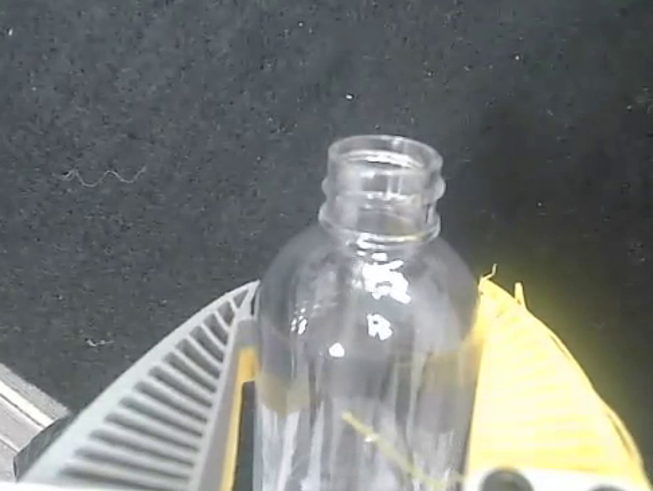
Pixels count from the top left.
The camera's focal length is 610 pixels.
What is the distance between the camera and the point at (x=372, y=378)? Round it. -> approx. 4 inches
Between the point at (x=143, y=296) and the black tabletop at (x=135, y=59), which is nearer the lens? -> the black tabletop at (x=135, y=59)
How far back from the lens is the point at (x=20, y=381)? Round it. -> approx. 8 inches
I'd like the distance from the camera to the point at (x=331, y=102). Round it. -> approx. 7 inches
